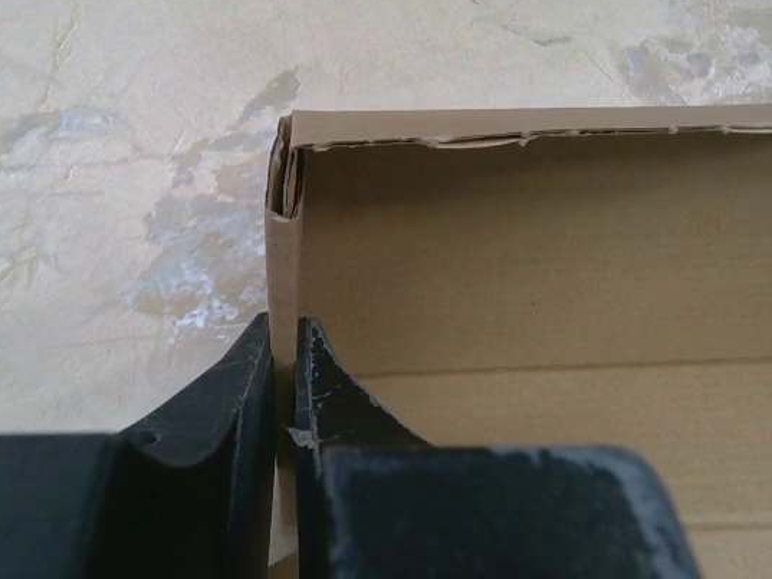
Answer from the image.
### Along the gripper's pointing direction, how far is the fingertip plane from the plain brown cardboard paper box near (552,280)?
2.6 cm

### Where is the plain brown cardboard paper box left-right relative to the gripper fingers, and how far?
1. 8.1 cm to the left 2. 8.1 cm to the right
2

